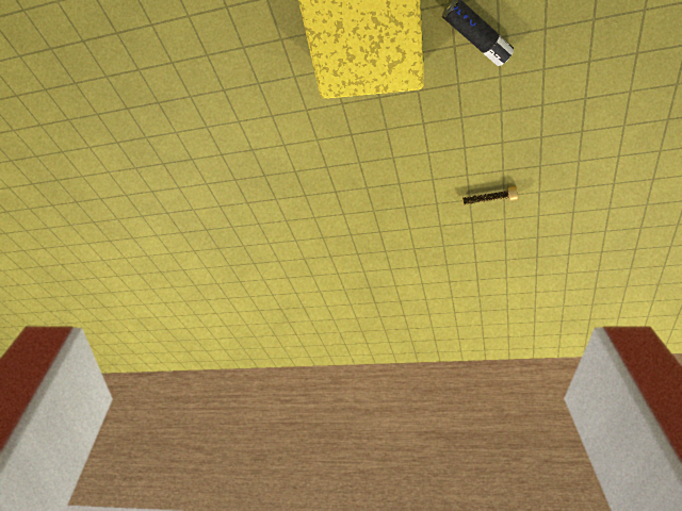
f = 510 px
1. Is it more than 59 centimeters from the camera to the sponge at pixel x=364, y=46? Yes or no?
no
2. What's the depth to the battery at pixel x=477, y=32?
That's 31.4 centimeters.
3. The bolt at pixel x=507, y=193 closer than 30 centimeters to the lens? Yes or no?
no
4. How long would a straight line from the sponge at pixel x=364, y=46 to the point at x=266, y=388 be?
I'd say 242.6 centimeters.
